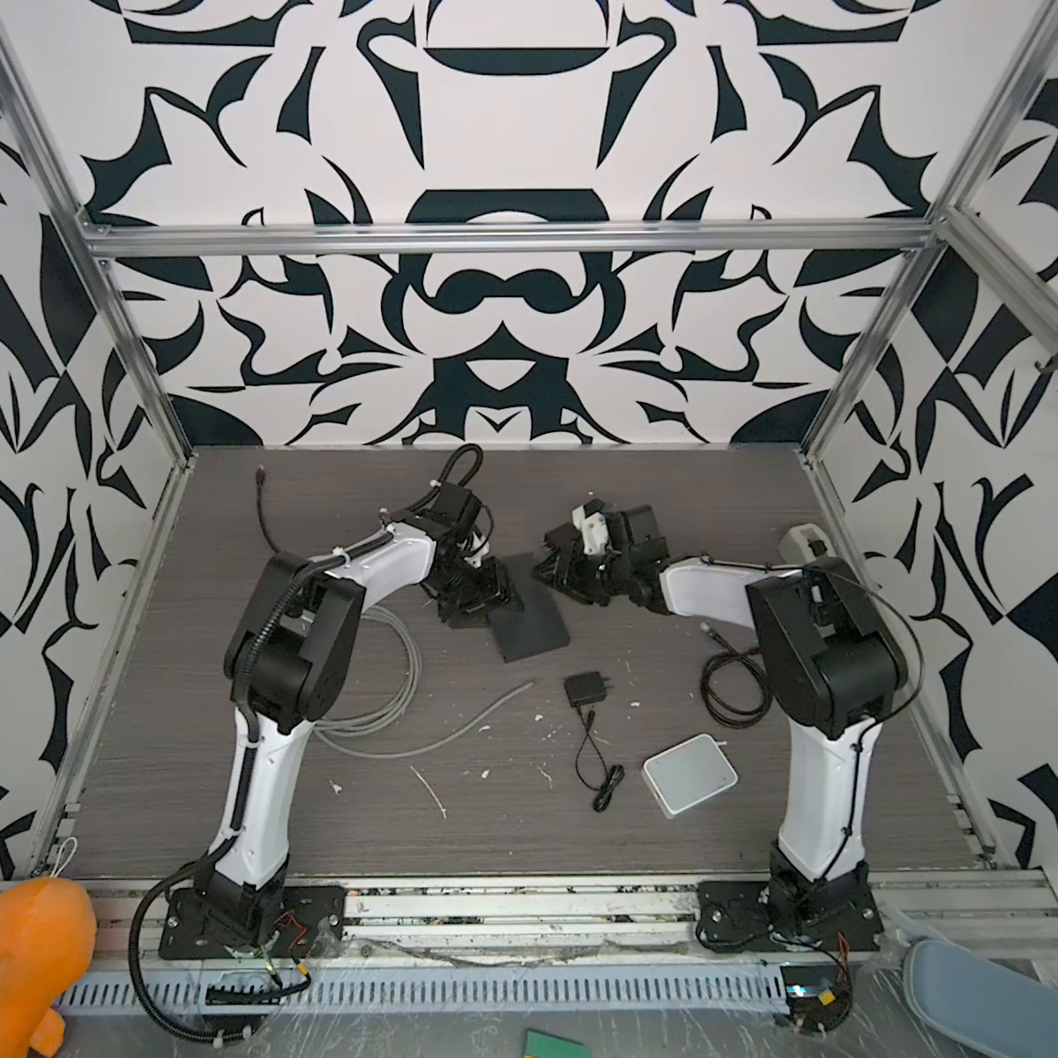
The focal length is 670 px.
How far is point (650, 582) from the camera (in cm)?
79.6
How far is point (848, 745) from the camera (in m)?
0.574
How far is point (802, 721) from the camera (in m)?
0.563
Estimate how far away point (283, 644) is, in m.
0.577
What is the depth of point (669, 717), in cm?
91.3
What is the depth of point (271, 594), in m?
0.587
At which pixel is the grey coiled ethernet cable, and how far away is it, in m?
(392, 736), 0.899 m
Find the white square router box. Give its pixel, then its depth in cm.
(693, 771), 85.8 cm
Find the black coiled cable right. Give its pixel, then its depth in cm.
(733, 719), 90.7 cm
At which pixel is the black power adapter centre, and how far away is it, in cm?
(584, 689), 92.3 cm
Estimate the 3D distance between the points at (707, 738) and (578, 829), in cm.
20.7
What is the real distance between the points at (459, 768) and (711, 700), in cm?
36.0
